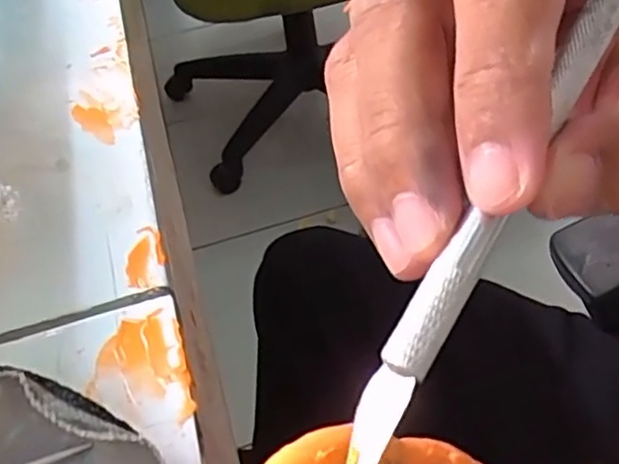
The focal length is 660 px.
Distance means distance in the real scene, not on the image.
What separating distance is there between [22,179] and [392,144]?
0.128 m

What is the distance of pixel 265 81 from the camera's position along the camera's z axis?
4.833 ft

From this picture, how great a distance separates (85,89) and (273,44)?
1560 mm

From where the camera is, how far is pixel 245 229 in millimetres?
1276

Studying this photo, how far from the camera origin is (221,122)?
1515 millimetres

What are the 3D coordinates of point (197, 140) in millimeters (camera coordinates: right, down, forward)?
(-242, -199, 1427)

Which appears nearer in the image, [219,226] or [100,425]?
[100,425]

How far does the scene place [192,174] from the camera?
132.8cm

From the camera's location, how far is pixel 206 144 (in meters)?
1.405

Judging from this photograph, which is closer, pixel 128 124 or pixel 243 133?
pixel 128 124

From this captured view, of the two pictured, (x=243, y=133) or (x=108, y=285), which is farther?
(x=243, y=133)

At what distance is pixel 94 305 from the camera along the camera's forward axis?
0.534ft

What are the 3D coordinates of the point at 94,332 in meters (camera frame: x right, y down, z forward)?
(-0.049, 0.023, 0.157)

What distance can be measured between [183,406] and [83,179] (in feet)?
0.279

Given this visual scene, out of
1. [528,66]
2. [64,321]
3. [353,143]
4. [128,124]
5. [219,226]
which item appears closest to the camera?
[528,66]

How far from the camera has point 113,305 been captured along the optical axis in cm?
16.2

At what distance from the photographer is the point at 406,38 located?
0.120 meters

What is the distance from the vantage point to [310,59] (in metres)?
1.442

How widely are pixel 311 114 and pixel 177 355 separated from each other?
1.284m

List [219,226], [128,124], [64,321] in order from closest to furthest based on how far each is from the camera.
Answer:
[64,321]
[128,124]
[219,226]

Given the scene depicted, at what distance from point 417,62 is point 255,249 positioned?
3.715ft

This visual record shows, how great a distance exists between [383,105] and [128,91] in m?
0.129

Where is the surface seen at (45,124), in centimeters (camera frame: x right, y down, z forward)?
(-8.4, -3.5, 21.3)
